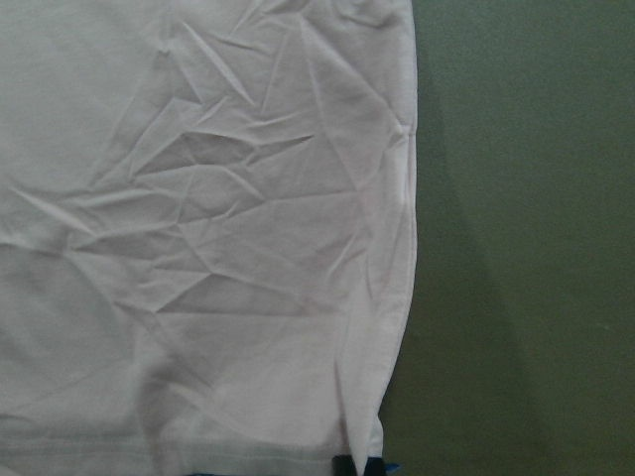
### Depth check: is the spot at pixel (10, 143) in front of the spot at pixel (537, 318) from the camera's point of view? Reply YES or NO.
NO

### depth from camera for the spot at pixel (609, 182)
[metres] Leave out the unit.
0.187

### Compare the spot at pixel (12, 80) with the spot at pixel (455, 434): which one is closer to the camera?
spot at pixel (455, 434)

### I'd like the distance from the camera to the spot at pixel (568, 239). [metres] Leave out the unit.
0.189

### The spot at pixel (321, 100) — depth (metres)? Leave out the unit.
0.207

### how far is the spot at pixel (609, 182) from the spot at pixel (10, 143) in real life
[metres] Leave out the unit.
0.279

